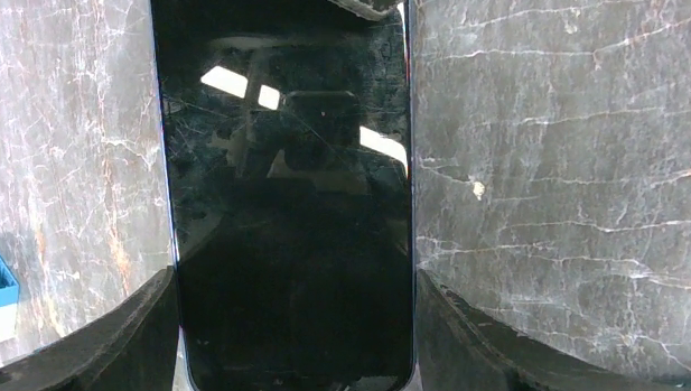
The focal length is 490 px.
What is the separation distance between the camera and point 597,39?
0.119 meters

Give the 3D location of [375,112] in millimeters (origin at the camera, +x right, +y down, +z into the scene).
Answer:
(8, -23, 136)

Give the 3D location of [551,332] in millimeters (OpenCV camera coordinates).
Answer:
(56, 37, 133)

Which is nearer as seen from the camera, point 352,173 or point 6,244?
point 352,173

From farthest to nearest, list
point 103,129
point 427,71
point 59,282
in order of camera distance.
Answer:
1. point 59,282
2. point 103,129
3. point 427,71

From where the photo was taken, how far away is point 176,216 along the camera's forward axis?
13.7 centimetres

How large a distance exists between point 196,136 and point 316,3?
4.8 centimetres

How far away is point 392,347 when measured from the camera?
14.4 centimetres

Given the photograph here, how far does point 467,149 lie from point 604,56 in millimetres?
39

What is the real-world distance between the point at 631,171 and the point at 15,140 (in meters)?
0.349

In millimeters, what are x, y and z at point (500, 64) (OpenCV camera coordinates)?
(41, -34, 132)

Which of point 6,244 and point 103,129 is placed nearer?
point 103,129

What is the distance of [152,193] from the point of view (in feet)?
0.751

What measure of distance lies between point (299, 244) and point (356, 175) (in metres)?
0.026

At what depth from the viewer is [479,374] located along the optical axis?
0.087m

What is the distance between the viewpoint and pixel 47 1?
262mm

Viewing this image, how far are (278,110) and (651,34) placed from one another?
9.0 cm

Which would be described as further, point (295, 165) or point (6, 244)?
point (6, 244)

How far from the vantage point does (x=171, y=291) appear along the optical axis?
0.395ft

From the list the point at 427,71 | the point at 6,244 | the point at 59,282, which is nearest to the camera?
the point at 427,71

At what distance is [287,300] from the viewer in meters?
0.139

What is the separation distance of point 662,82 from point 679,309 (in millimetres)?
53

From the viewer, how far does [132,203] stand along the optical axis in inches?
9.48
